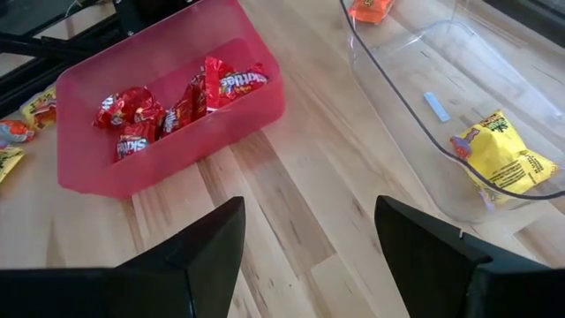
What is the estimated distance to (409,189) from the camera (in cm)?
27.6

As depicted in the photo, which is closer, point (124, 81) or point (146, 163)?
point (146, 163)

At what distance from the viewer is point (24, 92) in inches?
18.01

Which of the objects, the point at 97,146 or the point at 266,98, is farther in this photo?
the point at 97,146

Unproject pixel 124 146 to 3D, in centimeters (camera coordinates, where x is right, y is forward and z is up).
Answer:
(-19.9, 34.5, 1.5)

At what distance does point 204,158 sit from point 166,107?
0.109 m

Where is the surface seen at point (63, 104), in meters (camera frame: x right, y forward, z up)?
(-0.279, 0.350, 0.067)

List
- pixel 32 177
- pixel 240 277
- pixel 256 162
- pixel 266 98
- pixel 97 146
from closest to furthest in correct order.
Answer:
1. pixel 240 277
2. pixel 266 98
3. pixel 256 162
4. pixel 97 146
5. pixel 32 177

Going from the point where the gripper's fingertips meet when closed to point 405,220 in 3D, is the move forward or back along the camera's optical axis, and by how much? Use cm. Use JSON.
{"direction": "back", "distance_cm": 2.6}

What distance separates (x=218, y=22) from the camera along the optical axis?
1.299 ft

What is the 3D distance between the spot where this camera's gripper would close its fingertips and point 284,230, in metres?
0.184

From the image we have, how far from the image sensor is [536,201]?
0.248 meters

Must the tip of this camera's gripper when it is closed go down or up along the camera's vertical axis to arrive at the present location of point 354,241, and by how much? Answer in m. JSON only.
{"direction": "down", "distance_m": 0.058}

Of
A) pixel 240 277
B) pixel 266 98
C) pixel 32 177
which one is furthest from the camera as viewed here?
pixel 32 177

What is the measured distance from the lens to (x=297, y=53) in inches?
15.20

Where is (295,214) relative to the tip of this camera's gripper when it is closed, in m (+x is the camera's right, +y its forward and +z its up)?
(-0.003, 0.181, -0.037)

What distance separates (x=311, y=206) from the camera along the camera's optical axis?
290 mm

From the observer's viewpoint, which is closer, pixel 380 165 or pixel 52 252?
pixel 380 165

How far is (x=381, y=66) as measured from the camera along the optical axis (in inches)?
13.62

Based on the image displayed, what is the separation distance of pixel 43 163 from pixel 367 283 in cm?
45.3

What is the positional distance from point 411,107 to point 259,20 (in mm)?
264

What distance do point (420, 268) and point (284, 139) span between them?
0.864 feet

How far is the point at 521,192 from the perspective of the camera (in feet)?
0.783

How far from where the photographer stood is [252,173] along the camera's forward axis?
321mm

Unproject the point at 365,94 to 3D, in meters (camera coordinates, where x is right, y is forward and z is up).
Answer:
(0.090, 0.334, 0.076)

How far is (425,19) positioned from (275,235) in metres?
0.324

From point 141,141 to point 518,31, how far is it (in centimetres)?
45.7
